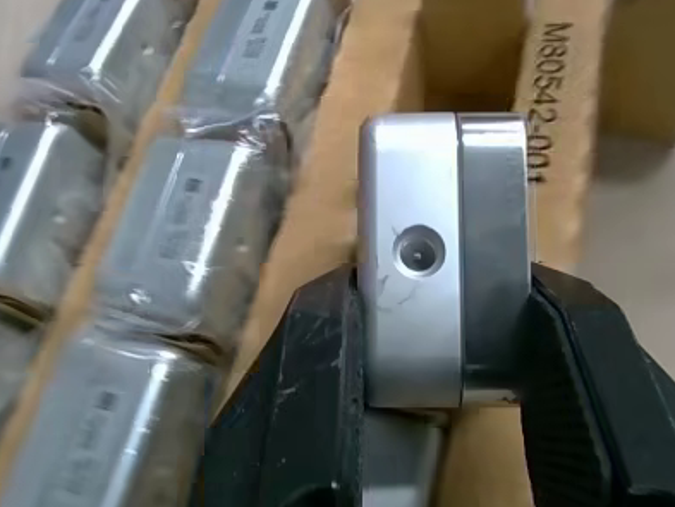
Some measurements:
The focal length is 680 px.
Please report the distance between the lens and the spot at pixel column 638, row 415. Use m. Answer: ~0.064 m
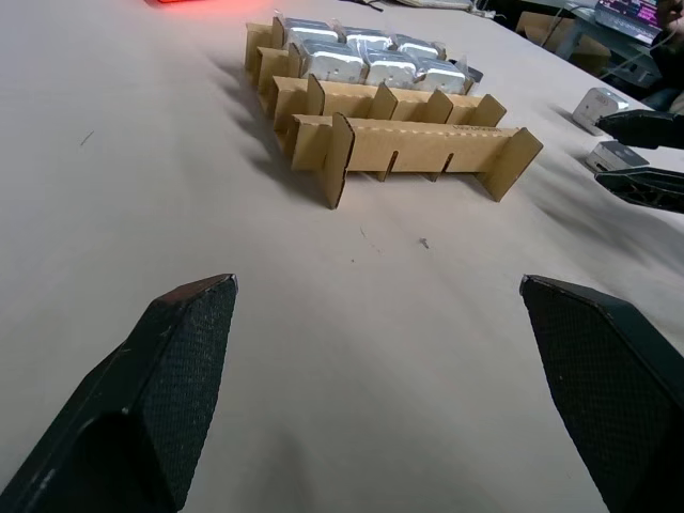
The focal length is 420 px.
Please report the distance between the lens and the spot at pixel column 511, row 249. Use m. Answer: ~0.269 m
